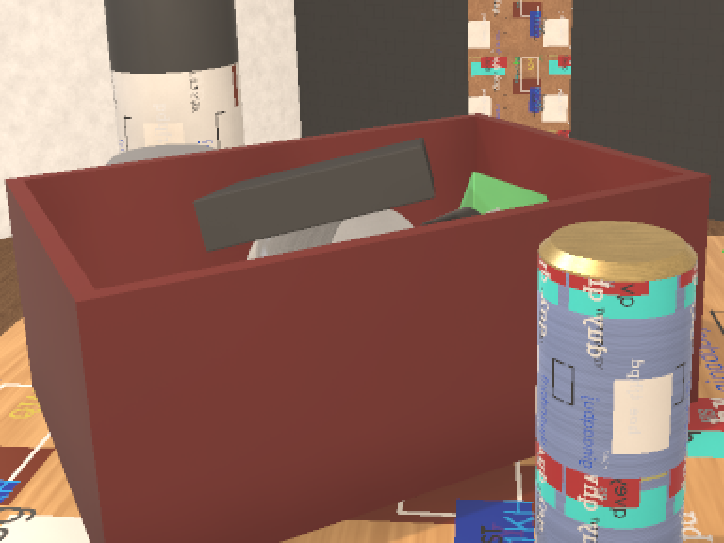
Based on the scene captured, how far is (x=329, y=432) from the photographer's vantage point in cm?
39.4

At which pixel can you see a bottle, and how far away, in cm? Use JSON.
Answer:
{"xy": [170, 8], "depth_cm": 59.3}

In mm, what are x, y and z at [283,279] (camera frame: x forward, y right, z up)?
(363, -30, -3)

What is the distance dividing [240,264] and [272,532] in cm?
11.4

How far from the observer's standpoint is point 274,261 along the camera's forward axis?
361mm

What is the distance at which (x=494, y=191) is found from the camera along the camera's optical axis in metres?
0.509

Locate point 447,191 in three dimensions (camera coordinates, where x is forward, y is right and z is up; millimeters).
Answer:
(618, 56, 53)

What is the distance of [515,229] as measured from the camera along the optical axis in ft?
1.337

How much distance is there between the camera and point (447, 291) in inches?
15.77

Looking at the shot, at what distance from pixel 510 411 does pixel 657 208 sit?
118mm

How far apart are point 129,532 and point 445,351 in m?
0.145

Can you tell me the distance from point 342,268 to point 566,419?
0.103 metres

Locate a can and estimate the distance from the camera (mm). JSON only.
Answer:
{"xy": [613, 413], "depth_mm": 319}

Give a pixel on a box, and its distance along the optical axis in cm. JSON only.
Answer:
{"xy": [315, 195], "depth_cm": 43.0}

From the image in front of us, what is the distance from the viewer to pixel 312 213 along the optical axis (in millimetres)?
431

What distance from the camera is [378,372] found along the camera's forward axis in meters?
0.396

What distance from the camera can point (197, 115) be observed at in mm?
621
